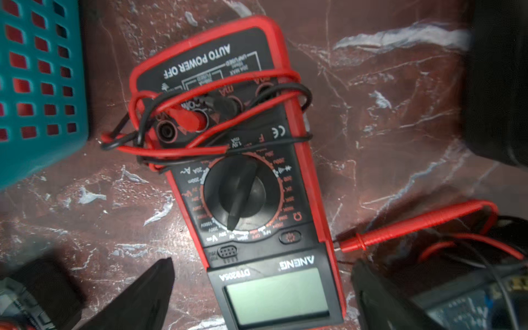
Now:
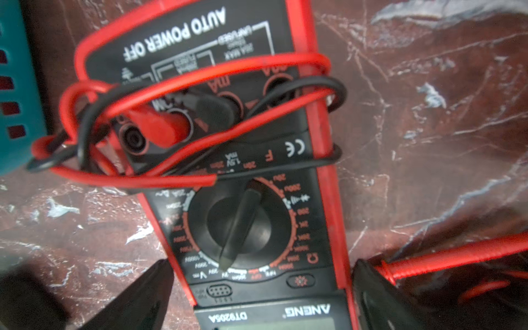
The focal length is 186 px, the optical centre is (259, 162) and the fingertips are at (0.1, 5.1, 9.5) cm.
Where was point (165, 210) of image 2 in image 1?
[186, 185]
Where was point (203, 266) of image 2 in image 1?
[215, 230]
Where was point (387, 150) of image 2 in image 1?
[352, 141]
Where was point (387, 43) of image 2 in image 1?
[345, 63]
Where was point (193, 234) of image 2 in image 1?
[207, 203]
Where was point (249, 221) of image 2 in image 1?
[248, 189]
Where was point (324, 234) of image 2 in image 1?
[304, 196]
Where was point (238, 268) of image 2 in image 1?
[242, 230]
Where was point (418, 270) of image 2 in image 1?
[383, 237]
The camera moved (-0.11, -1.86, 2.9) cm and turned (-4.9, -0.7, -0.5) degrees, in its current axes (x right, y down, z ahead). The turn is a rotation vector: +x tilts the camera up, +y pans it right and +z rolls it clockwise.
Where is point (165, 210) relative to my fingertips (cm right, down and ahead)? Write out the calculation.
Match in image 1: (186, 185)
Lens distortion: small
Corrected for the turn = (186, 185) rotated by (4.9, 0.7, 0.5) degrees = (189, 168)
Disparity in y = 168 - 210 = -42 px
Pixels from centre = 168 - 162 = 6 px
Depth = (focal length × move down - pixels from centre × move ahead) / disparity = (186 × (-1.86) - 6 × 2.9) / (-42) = (-345.96 - 17.4) / (-42) = -363.36 / (-42) = 8.7 cm
Right of the camera = (x - centre x) × depth / focal length = (165 - 259) × 8.7 / 186 = -4.4 cm
Down from the camera = (y - centre y) × depth / focal length = (210 - 162) × 8.7 / 186 = 2.2 cm
From the fingertips = (right, down, depth) - fingertips = (-4.4, 2.2, 8.7) - (0.1, 5.1, 9.5) = (-4.5, -2.9, -0.8) cm
Is that point where the fingertips would close? no
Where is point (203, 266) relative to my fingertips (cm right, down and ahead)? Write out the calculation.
Match in image 1: (215, 230)
Lens distortion: small
Corrected for the turn = (215, 230) rotated by (4.9, 0.7, 0.5) degrees = (218, 212)
Disparity in y = 212 - 266 = -54 px
Pixels from centre = 212 - 162 = 50 px
Depth = (focal length × move down - pixels from centre × move ahead) / disparity = (186 × (-1.86) - 50 × 2.9) / (-54) = (-345.96 - 145) / (-54) = -490.96 / (-54) = 9.1 cm
Right of the camera ≈ -2.7 cm
Down from the camera ≈ 4.7 cm
From the fingertips = (right, down, depth) - fingertips = (-2.7, 4.7, 9.1) - (0.1, 5.1, 9.5) = (-2.8, -0.4, -0.4) cm
Is that point where the fingertips would close? maybe
